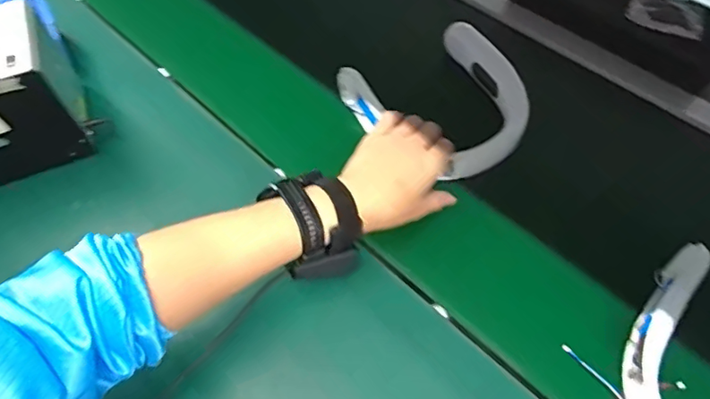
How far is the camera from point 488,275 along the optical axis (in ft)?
2.164

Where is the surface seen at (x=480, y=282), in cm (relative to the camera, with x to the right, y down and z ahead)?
(15.4, 10.1, 66.1)

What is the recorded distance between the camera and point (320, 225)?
0.480 meters

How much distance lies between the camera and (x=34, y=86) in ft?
1.822

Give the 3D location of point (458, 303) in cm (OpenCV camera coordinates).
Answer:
(12.8, 12.8, 66.6)

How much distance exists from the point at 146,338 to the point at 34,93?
1.094 feet

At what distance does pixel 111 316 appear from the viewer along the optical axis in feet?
1.219

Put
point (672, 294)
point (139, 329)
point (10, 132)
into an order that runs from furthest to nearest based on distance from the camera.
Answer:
point (10, 132), point (672, 294), point (139, 329)

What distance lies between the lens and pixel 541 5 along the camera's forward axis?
851mm

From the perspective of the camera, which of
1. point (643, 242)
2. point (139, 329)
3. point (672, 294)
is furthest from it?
point (643, 242)

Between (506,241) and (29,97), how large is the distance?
22.35 inches

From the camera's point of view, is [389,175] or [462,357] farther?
[462,357]

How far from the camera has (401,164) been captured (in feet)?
1.727

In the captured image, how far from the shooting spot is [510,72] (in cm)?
66.6

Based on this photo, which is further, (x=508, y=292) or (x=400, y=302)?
(x=400, y=302)

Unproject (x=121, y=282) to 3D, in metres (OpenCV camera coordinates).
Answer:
(-0.167, 0.059, 0.382)

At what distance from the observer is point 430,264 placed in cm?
67.9

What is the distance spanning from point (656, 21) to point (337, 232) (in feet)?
1.943

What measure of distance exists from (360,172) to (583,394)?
1.052ft

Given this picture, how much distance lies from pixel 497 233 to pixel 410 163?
0.194 m

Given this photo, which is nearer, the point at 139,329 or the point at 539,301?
the point at 139,329

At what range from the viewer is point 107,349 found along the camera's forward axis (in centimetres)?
37.9

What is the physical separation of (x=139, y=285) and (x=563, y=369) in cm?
44.2
